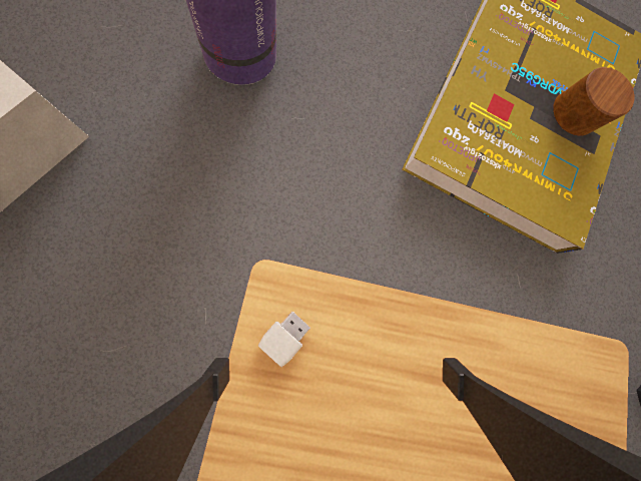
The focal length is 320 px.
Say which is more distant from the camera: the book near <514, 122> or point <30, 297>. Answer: The book near <514, 122>.
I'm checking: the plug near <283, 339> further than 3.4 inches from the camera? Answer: Yes.
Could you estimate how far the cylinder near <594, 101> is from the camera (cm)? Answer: Approximately 21.6 centimetres.
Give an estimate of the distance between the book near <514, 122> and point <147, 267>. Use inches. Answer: Approximately 10.9 inches.
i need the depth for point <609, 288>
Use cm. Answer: Approximately 25.2 centimetres.
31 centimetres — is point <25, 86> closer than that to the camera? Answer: Yes.
